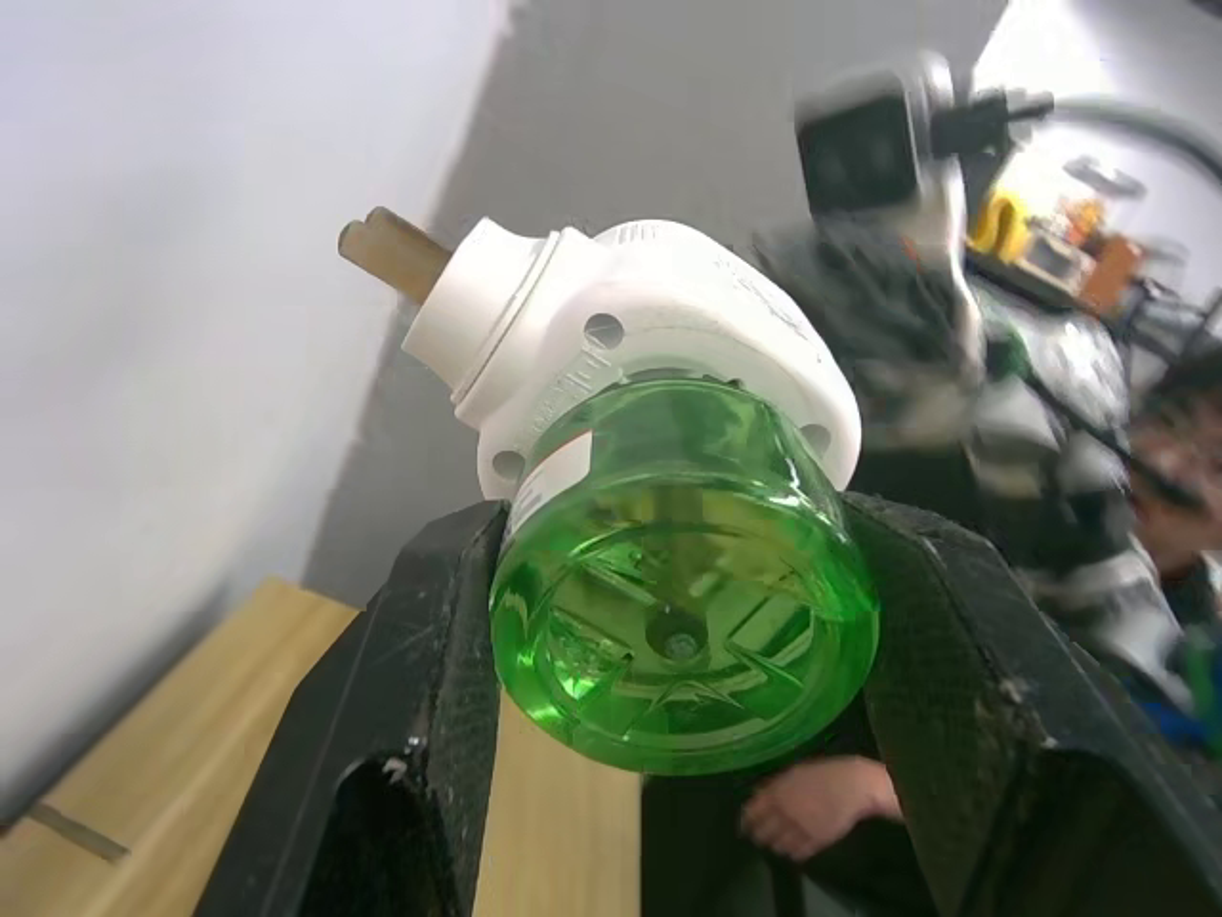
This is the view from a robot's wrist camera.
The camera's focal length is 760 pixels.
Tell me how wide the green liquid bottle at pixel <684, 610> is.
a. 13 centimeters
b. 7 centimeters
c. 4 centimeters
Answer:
c
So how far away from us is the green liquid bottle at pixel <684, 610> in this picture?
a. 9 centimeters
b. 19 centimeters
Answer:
a
